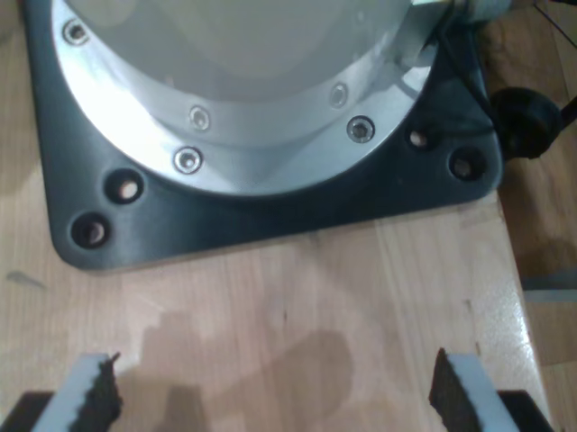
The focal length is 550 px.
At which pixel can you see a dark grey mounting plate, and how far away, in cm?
[270,211], 16.5 cm

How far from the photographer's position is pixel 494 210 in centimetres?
18.4

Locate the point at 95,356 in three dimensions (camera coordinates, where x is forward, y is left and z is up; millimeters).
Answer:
(121, 43, -30)

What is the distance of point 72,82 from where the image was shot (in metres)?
0.167

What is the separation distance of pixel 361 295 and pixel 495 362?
0.155 ft

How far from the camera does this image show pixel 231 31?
0.253ft

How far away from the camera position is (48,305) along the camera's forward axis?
17.6 cm

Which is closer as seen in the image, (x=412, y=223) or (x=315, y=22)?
(x=315, y=22)

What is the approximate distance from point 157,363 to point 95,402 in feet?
0.204

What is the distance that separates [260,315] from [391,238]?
0.050 meters

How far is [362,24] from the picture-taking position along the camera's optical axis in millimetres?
85

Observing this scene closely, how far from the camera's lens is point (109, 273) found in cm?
17.7

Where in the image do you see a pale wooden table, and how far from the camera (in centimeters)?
(297,296), 17.8 centimeters

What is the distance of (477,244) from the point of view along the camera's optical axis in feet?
0.597

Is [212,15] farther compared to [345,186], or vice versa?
[345,186]

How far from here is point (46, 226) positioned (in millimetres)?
179

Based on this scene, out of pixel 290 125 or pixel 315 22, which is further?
pixel 290 125

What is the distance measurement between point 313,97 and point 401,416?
0.112 m

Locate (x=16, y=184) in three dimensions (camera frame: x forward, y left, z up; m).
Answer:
(0.181, 0.089, 0.011)
